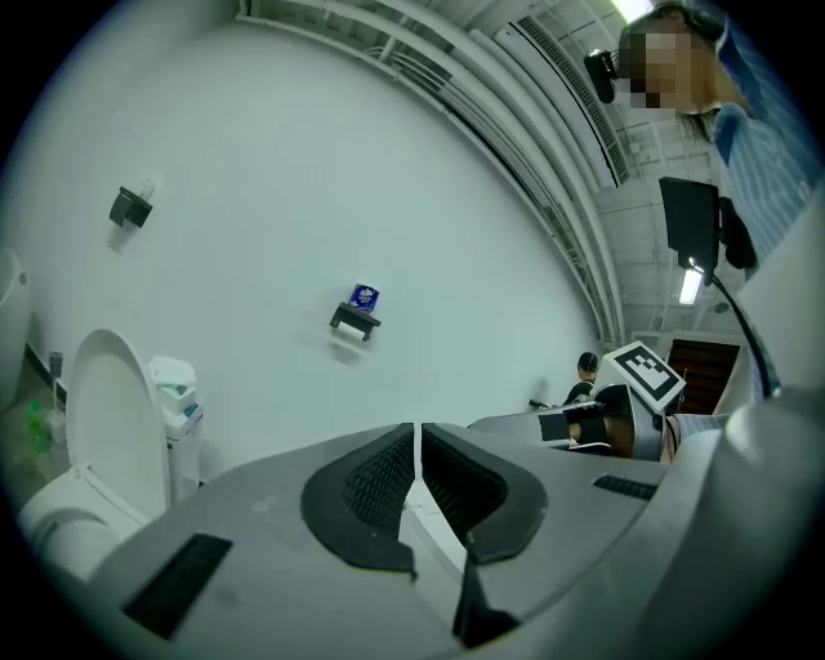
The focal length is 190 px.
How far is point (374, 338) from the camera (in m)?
0.84
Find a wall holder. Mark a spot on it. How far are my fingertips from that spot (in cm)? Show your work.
Where the fingertips would meet: at (428, 419), depth ~ 11.0 cm
Wall holder: at (348, 315), depth ~ 75.3 cm
Ahead = object depth - fingertip depth = 75.3 - 11.0 = 64.3 cm
Right of the fingertips ~ -27.4 cm
Down from the fingertips ~ -11.2 cm
Total distance = sqrt(ahead**2 + right**2 + down**2) = sqrt(64.3**2 + (-27.4)**2 + (-11.2)**2) = 70.8 cm
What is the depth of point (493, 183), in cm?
115.7
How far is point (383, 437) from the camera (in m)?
0.09
